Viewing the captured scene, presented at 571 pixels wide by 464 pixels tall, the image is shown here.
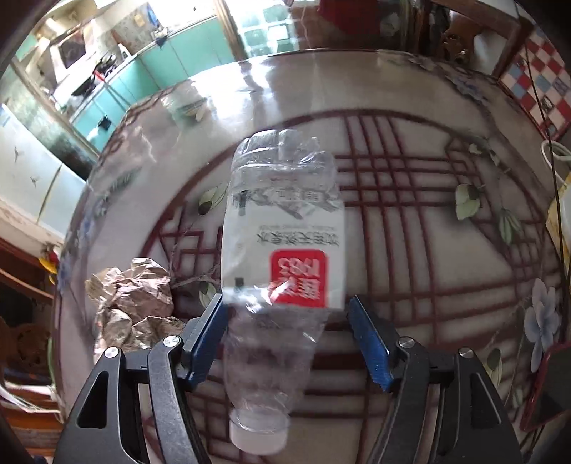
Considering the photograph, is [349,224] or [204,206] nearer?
[349,224]

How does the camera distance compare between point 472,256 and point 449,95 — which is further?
point 449,95

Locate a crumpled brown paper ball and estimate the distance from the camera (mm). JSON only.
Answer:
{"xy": [136, 300], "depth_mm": 113}

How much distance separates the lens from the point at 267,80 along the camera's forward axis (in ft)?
0.77

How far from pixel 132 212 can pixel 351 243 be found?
0.707 ft

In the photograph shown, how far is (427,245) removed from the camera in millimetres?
124

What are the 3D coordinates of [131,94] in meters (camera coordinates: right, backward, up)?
(-1.550, -1.424, 1.468)

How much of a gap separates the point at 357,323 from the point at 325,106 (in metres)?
0.20

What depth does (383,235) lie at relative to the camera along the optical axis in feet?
0.44

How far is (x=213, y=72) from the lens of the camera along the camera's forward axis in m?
0.29

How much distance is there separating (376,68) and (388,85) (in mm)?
53

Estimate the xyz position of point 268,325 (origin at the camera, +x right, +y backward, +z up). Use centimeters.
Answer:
(-0.8, -9.7, -3.9)

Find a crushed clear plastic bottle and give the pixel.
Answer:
(278, 257)

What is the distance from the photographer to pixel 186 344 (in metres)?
0.07

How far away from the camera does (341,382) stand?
10.5cm

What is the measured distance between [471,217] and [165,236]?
0.25m

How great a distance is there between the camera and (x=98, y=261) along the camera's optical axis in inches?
7.10

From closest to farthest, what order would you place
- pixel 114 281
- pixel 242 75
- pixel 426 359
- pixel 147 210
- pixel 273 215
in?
pixel 426 359 < pixel 273 215 < pixel 114 281 < pixel 147 210 < pixel 242 75

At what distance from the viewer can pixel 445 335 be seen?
0.330 feet
